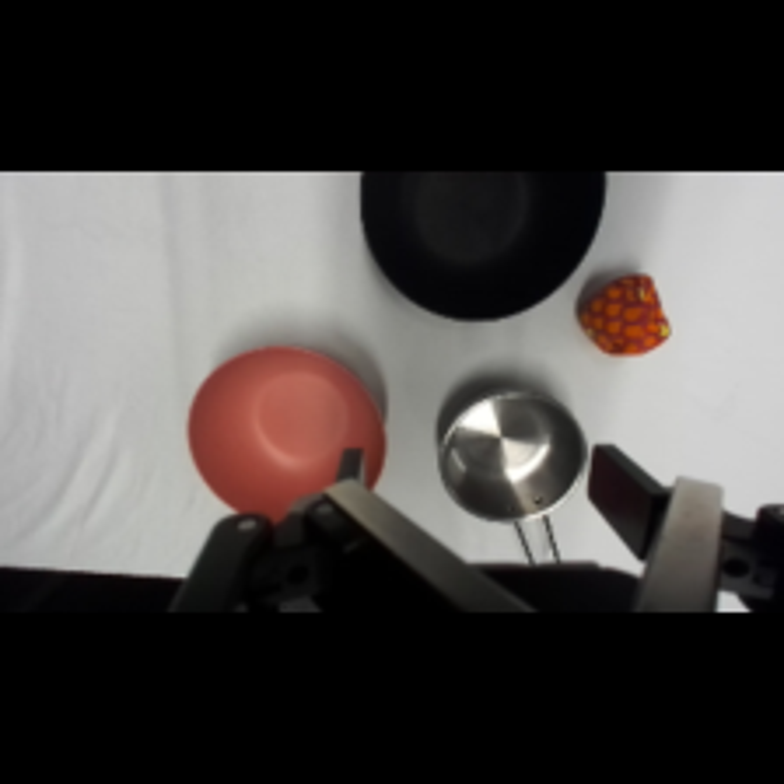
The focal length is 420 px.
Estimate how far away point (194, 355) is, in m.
0.405
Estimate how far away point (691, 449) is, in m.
0.426
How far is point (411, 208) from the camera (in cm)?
35.6
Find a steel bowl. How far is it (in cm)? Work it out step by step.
Position in the image: (512, 456)
Endpoints: (465, 505), (561, 409)
Apparent span = √((561 − 465)² + (505 − 409)²) = 136 px
Actual span ≈ 12.8 cm
Distance from the camera = focal length × actual span ÷ apparent span = 420 × 12.8 ÷ 136 = 39.5 cm
